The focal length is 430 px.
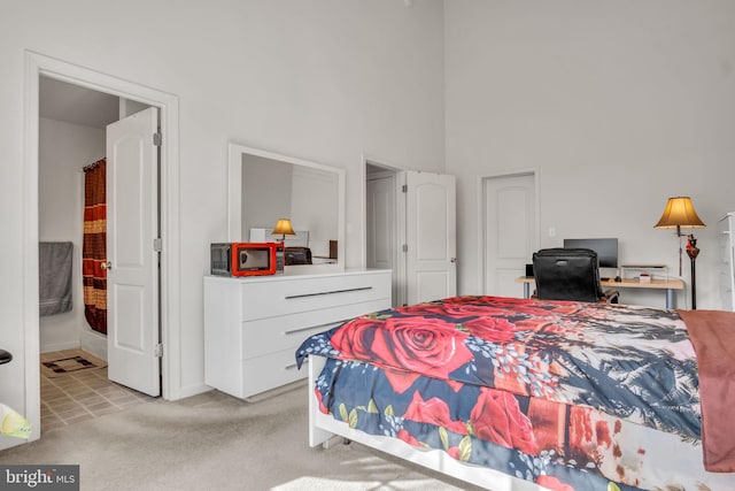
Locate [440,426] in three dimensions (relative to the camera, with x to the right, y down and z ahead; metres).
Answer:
(0.28, 0.69, 1.64)

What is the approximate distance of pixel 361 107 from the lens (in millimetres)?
4500

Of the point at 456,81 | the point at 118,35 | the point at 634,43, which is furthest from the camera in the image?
the point at 456,81

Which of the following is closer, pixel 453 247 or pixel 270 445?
pixel 270 445

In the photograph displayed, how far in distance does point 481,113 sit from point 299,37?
9.05ft

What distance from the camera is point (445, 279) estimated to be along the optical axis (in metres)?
5.33

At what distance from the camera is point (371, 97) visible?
183 inches

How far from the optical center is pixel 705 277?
4.25 m

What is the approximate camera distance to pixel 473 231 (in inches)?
223

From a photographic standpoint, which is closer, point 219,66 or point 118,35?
point 118,35

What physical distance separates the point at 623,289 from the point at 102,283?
5.29m

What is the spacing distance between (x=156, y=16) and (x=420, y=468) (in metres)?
3.12

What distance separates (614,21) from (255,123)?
4.17 m

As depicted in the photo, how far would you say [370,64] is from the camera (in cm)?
465

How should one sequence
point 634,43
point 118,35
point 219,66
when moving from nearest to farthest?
point 118,35
point 219,66
point 634,43

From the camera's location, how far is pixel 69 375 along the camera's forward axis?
3.47 metres

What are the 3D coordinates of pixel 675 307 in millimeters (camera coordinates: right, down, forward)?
(3103, 624, 4316)

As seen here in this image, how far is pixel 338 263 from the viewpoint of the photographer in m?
4.10

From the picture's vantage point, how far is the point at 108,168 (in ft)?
10.8

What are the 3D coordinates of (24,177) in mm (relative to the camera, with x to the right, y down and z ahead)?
(-1792, -354, 2242)

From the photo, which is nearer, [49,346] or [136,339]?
[136,339]

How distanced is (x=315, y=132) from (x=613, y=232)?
338cm

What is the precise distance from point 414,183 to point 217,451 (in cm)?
368
